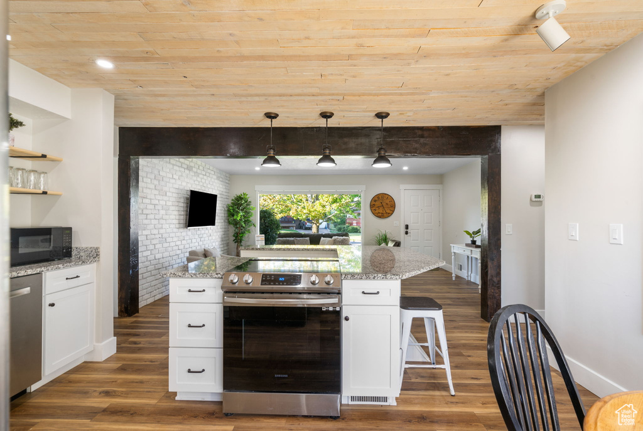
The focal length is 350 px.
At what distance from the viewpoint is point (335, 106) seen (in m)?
3.20

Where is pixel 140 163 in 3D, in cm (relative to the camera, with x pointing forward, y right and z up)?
(444, -230, 66)

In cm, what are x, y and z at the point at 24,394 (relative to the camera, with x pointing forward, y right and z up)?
(231, -196, -118)

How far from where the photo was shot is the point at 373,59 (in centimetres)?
227

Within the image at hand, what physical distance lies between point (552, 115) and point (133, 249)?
433 cm

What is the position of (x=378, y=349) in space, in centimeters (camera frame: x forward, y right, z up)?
(213, 35, -82)

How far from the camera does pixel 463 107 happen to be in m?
3.26

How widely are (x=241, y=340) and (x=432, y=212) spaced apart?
7.13 meters

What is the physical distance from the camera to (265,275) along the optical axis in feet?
6.88

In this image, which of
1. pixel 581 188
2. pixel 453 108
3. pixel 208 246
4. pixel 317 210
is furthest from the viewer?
pixel 317 210

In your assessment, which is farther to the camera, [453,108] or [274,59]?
[453,108]

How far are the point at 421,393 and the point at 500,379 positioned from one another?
161 cm

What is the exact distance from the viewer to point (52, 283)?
7.84 feet

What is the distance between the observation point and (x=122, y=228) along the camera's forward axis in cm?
394

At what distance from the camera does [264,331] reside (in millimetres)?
2055

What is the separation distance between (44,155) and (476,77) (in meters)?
3.25

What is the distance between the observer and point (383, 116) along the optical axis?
11.3 ft

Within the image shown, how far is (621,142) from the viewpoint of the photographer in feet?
6.84

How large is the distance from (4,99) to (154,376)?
9.16ft

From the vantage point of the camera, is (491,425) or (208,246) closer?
(491,425)

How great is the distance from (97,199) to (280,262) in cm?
161

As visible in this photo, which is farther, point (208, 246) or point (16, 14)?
point (208, 246)

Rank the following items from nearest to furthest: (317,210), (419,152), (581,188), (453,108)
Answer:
(581,188), (453,108), (419,152), (317,210)
